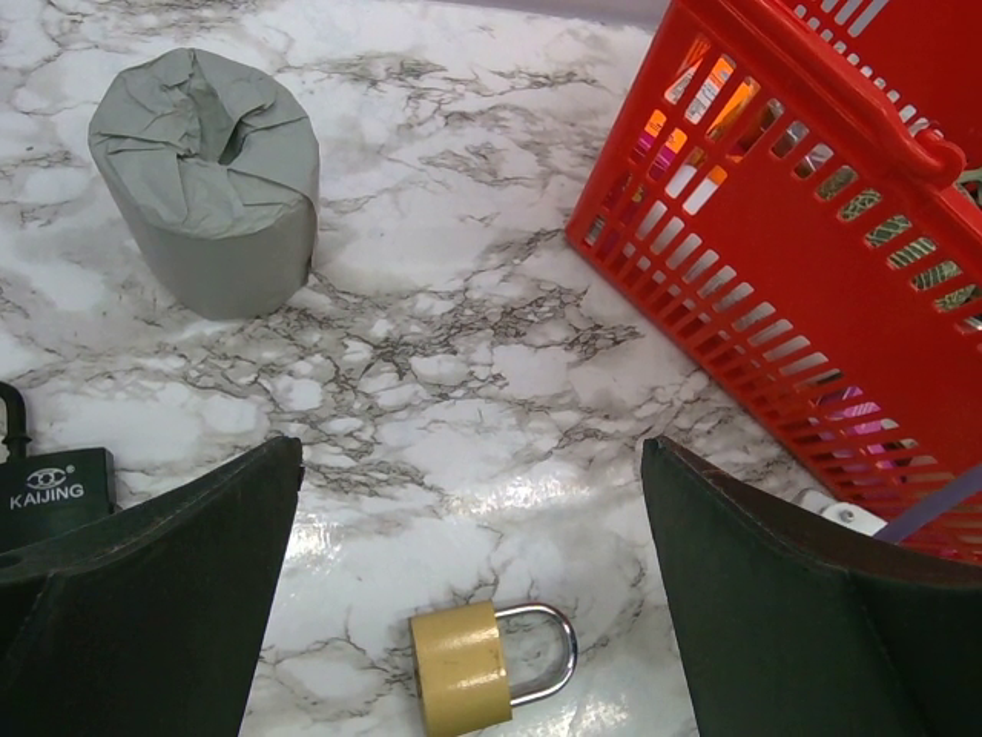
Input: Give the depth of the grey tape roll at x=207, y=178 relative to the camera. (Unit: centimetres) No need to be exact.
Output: 29 centimetres
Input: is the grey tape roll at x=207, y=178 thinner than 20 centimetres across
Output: Yes
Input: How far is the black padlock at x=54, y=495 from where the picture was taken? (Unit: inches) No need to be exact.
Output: 12 inches
